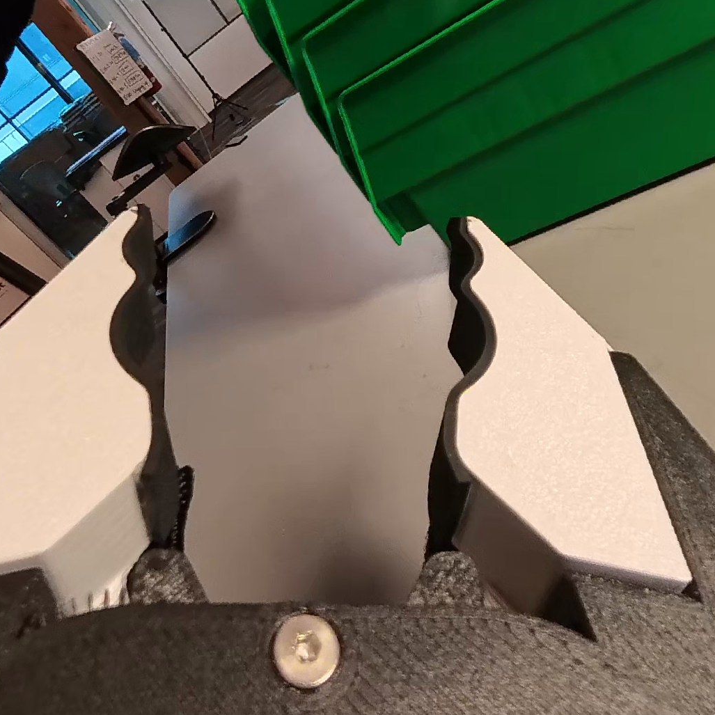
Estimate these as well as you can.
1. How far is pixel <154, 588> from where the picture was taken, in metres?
0.06 metres.
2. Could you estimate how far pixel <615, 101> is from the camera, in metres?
0.20 metres.
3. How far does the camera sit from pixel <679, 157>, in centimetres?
22 centimetres.
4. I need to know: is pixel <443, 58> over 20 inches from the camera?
Nope.
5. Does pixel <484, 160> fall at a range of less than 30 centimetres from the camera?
Yep.
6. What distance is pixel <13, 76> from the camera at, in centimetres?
435 centimetres.
